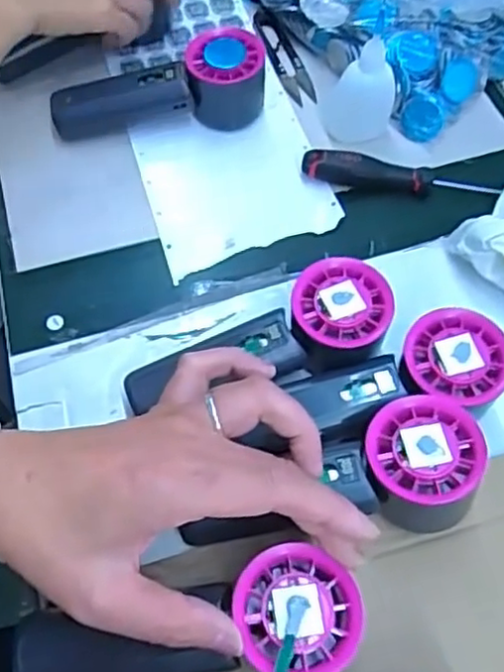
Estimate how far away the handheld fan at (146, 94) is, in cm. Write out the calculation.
Opposite edges: (51, 95), (264, 83)
Actual size ≈ 15.8 cm
Size in pixels = sqrt((264 - 51)^2 + (95 - 83)^2) = 213 px
Focal length ≈ 680 px
Depth = focal length * actual size / size in pixels = 680 * 15.8 / 213 = 50.4 cm
